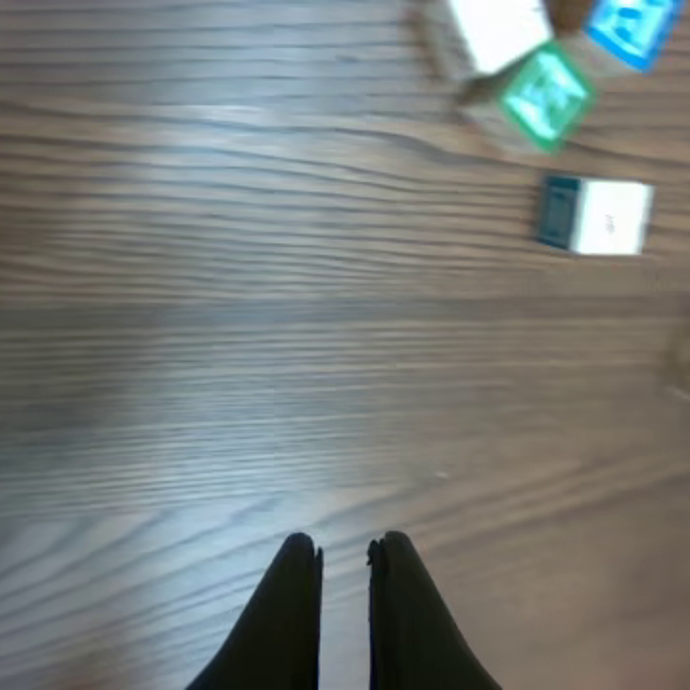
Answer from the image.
lateral/vertical alignment correction for the whitish block @ (597,209)
Answer:
right by 10.5 cm, up by 1.2 cm
How far across, left or right, is the green block @ (547,98) from the jaws?
Answer:
right by 7.7 cm
Please estimate how far the green block @ (547,98) lies ahead of the gripper tips along its pointing axis.
Answer:
17.4 cm
how far in front of the tool tip is the whitish block @ (597,209), along the approach
Answer:
17.7 cm
you need to point at the green block @ (547,98) - up or down in your camera picture?
Answer:
up
